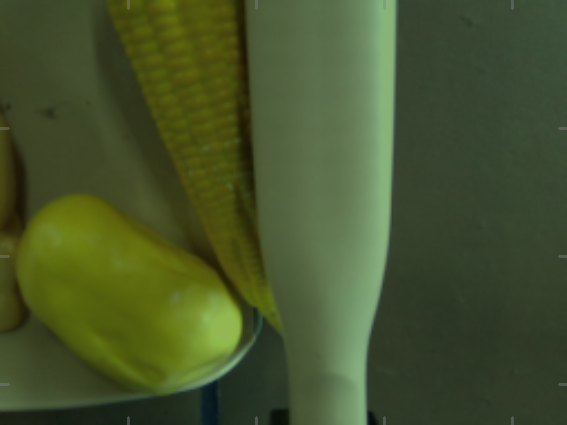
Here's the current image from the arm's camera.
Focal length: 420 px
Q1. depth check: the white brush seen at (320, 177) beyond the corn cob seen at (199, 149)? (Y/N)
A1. N

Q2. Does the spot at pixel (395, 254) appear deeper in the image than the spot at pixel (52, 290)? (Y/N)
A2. Y

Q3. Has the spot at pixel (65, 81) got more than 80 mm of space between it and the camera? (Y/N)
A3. Y

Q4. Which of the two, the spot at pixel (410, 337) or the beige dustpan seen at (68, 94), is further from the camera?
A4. the spot at pixel (410, 337)

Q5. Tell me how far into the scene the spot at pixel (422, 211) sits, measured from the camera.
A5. 201 mm

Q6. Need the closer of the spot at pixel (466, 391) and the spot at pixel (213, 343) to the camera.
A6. the spot at pixel (213, 343)

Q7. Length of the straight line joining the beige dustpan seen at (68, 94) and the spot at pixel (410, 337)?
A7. 203 mm

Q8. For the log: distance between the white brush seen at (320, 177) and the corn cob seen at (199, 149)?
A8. 46 mm

